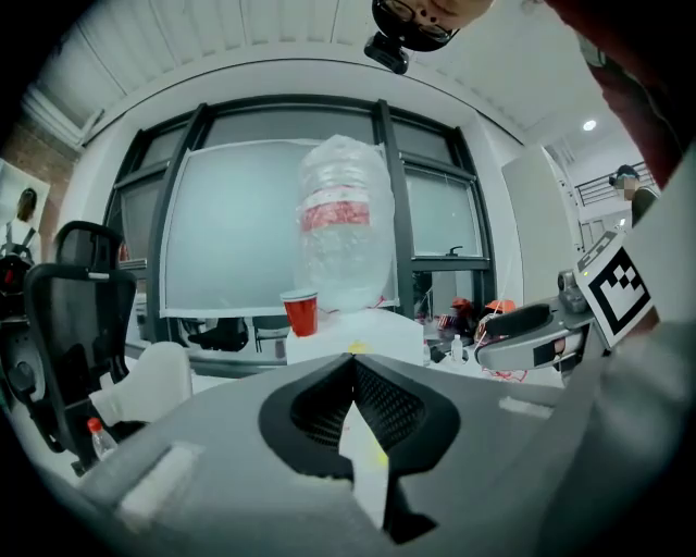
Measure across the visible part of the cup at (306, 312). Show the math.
True size ≈ 5.6 cm
Opposite edges: (287, 314), (317, 312)
Apparent size = √((317 - 287)² + (314 - 312)²) = 30 px
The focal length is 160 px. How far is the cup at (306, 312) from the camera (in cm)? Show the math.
Distance = focal length × true size / apparent size = 160 × 5.6 / 30 = 29.9 cm
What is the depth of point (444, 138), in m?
1.388
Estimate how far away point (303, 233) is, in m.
0.385
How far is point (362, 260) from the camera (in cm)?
36.9
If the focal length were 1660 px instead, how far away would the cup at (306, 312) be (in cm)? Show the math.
Distance = focal length × true size / apparent size = 1660 × 5.6 / 30 = 309.9 cm
